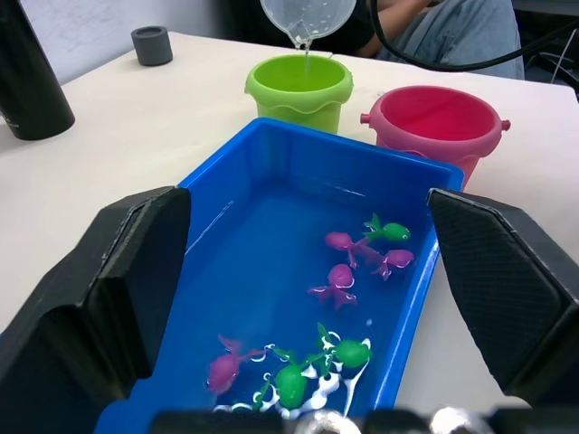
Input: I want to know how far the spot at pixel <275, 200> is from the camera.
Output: 36.1 cm.
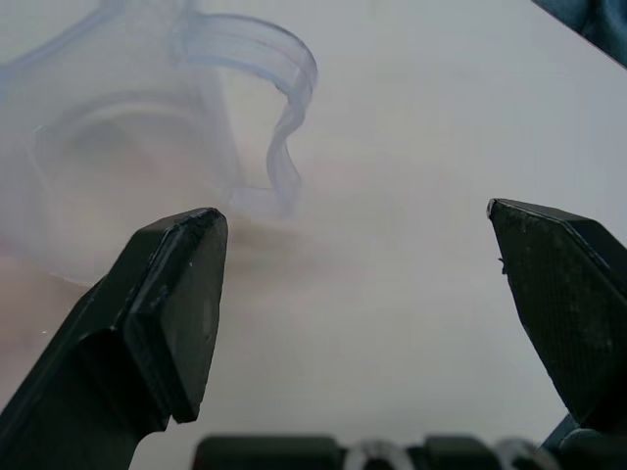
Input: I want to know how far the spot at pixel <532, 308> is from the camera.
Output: 7.9 cm.
